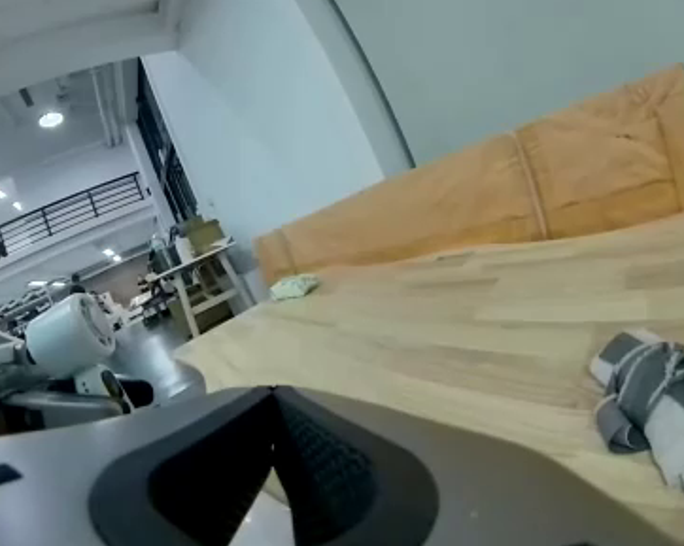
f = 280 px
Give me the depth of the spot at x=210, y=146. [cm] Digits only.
189.9

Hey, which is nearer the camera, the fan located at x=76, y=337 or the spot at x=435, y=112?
fan located at x=76, y=337

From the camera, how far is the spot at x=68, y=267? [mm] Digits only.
4133

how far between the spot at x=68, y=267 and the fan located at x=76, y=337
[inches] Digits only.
257.8

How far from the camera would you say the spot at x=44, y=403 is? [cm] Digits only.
12.9

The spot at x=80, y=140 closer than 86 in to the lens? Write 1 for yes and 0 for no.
0

